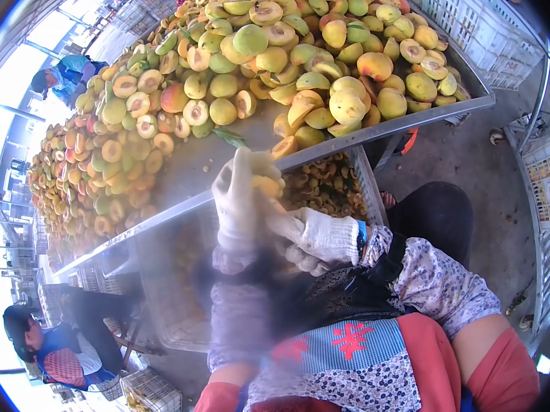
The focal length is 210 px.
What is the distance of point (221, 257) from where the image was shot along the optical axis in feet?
0.920

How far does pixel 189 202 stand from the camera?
1.257 ft

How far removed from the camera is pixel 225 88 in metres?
0.364

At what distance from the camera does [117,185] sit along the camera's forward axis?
0.431 m

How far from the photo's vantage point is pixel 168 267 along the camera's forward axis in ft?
2.199

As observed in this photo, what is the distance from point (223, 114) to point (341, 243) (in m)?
0.326

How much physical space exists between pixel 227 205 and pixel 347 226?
0.489ft

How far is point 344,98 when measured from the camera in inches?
10.40

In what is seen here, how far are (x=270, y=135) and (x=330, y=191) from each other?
288 mm

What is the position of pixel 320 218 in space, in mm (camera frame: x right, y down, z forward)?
(57, 15, 261)

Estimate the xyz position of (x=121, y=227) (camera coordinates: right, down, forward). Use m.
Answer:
(-0.418, 0.057, 0.464)

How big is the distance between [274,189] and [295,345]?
0.207 metres

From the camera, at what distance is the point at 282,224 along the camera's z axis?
26.0 cm

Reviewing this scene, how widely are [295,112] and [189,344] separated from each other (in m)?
0.744

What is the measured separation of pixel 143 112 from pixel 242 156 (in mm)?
320

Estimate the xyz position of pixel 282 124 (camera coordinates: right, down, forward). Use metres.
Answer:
(0.013, -0.146, 0.361)

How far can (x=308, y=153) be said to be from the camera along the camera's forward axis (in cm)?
31.5

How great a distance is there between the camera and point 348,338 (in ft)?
0.656
